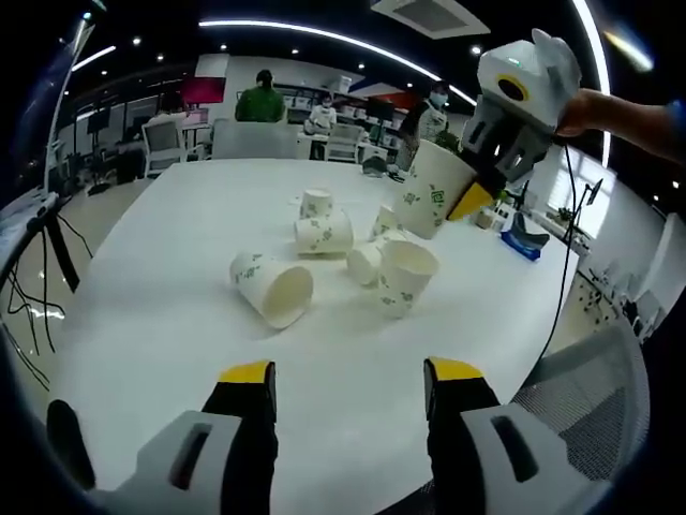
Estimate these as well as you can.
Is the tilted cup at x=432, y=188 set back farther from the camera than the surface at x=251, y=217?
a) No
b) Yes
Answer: a)
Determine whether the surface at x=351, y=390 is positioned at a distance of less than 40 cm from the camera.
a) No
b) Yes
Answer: b)
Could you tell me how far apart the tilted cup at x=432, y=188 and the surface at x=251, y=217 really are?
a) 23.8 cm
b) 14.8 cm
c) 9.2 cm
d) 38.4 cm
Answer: d)
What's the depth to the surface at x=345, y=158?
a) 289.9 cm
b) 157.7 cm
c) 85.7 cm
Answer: a)
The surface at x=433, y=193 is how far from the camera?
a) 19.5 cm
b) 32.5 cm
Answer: a)
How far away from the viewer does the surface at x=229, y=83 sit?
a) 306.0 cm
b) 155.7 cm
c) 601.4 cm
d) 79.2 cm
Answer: a)
